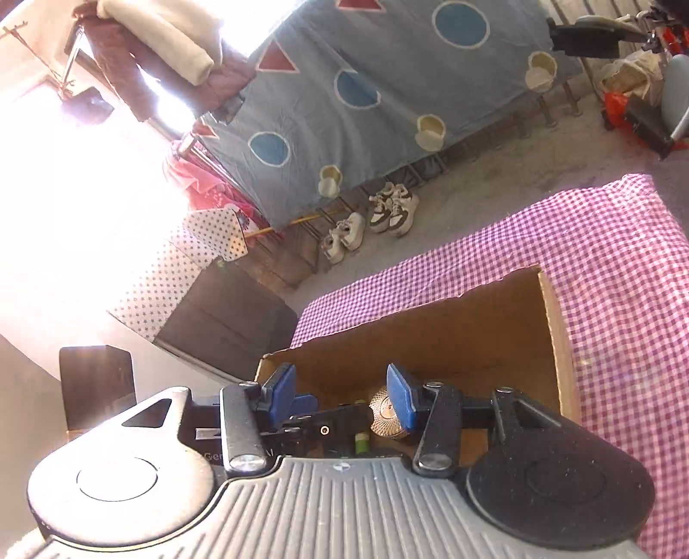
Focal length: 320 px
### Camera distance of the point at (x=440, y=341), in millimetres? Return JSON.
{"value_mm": 242}

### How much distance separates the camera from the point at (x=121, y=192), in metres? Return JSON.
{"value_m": 1.543}

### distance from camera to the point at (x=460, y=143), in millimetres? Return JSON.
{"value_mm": 1233}

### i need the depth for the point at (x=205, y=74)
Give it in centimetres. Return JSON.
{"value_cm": 70.3}

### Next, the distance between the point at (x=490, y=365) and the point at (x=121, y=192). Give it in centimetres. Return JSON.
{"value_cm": 205.9}

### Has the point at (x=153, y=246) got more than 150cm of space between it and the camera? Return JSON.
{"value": false}

